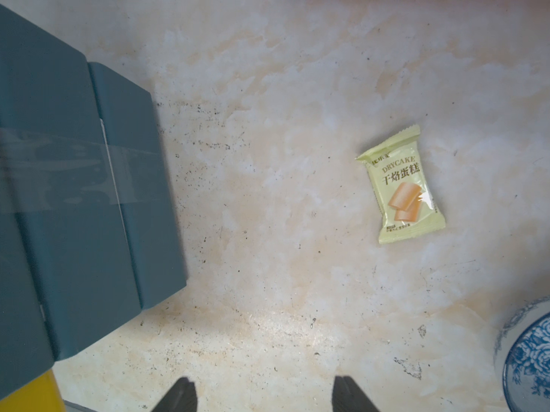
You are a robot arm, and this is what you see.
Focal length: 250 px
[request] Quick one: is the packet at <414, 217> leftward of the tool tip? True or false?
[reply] false
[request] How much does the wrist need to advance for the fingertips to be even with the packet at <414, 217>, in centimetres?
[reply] about 14.0 centimetres
